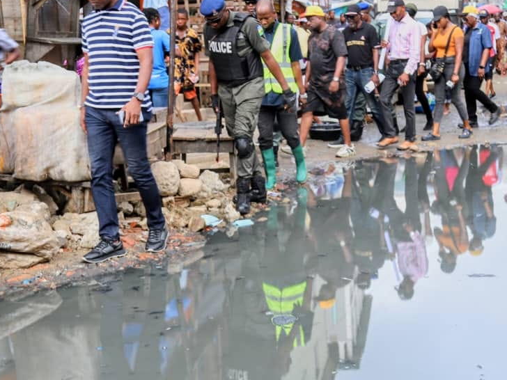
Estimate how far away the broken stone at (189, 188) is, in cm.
696.1
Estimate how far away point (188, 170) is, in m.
7.113
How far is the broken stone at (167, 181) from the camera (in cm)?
677.7
